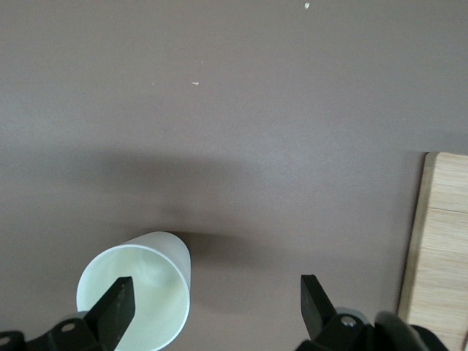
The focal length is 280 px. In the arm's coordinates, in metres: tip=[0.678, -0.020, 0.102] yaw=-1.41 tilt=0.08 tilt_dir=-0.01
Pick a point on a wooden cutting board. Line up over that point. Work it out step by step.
Wooden cutting board: at (434, 292)
Going straight down, the gripper lands at: (221, 235)
Offset right in the picture ≈ 0.198 m
Offset up in the picture ≈ -0.053 m
Picture right, in the arm's axes = (cos(yaw), sin(yaw)) = (cos(-1.41), sin(-1.41)) = (0.160, -0.987)
Picture up, in the arm's axes = (-sin(yaw), cos(yaw)) = (0.987, 0.160)
Move = offset right · picture right + offset up · picture up = 0.198 · (0.160, -0.987) + (-0.053) · (0.987, 0.160) = (-0.021, -0.204) m
Target = tip + move = (0.678, -0.020) + (-0.021, -0.204) = (0.657, -0.224) m
Distance to move = √((-0.021)² + (-0.204)²) = 0.205 m
Lined up before moving (within 0.02 m)? 0.205 ≥ 0.02, so no
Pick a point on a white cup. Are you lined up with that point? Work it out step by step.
White cup: at (161, 305)
Going straight down, the gripper lands at: (221, 235)
Offset right in the picture ≈ -0.049 m
Offset up in the picture ≈ -0.048 m
Picture right, in the arm's axes = (cos(yaw), sin(yaw)) = (cos(-1.41), sin(-1.41)) = (0.160, -0.987)
Picture up, in the arm's axes = (-sin(yaw), cos(yaw)) = (0.987, 0.160)
Move = offset right · picture right + offset up · picture up = -0.049 · (0.160, -0.987) + (-0.048) · (0.987, 0.160) = (-0.055, 0.041) m
Target = tip + move = (0.678, -0.020) + (-0.055, 0.041) = (0.623, 0.021) m
Distance to move = √((-0.055)² + 0.041²) = 0.069 m
Lined up (within 0.02 m)? 0.069 ≥ 0.02, so no
